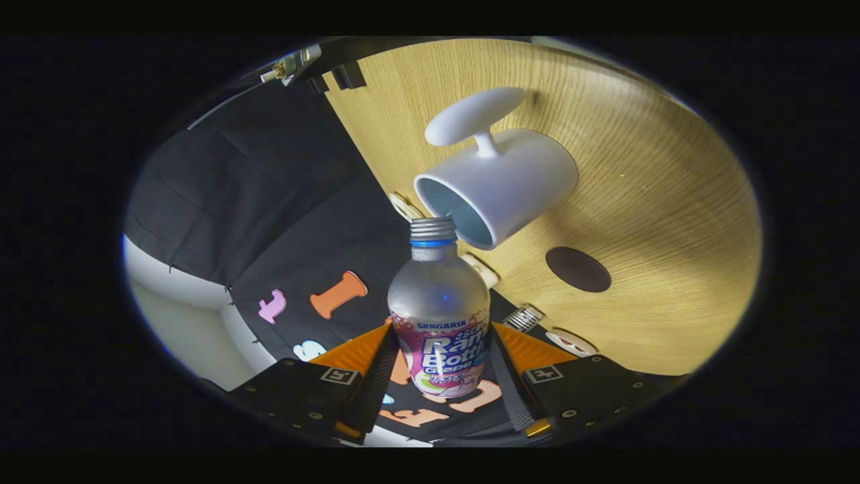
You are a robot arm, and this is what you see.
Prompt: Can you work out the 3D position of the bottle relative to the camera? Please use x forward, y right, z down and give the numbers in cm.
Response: 10.7, 0.1, 2.2

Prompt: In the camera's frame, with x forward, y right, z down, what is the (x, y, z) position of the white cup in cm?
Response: 9.9, 3.3, -3.9

